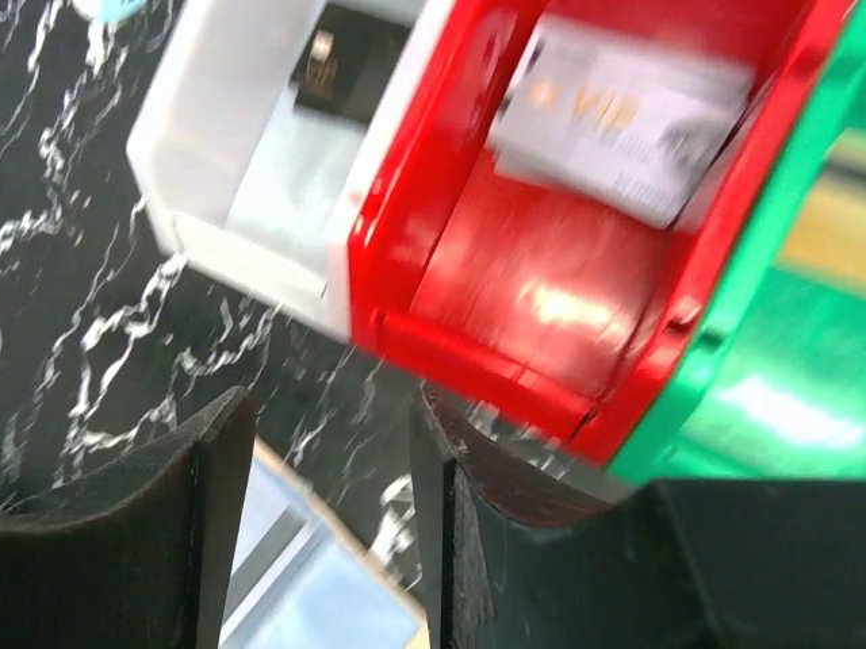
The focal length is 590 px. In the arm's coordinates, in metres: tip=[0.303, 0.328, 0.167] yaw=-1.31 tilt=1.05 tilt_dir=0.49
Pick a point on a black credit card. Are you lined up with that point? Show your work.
Black credit card: pixel (355, 46)
Going straight down, the gripper lands at: (449, 402)
Error right in the image ≈ -0.042 m
Error up in the image ≈ 0.187 m
Image right, in the arm's axes = (cos(yaw), sin(yaw)) = (cos(-1.31), sin(-1.31)) = (0.258, -0.966)
Image up, in the arm's axes = (-sin(yaw), cos(yaw)) = (0.966, 0.258)
Move = error right · image right + error up · image up = -0.042 · (0.258, -0.966) + 0.187 · (0.966, 0.258) = (0.170, 0.089) m
Goal = tip + move = (0.303, 0.328) + (0.170, 0.089) = (0.473, 0.417) m
Distance to move = √(0.170² + 0.089²) = 0.192 m
Lined up (within 0.02 m)? 0.192 ≥ 0.02, so no
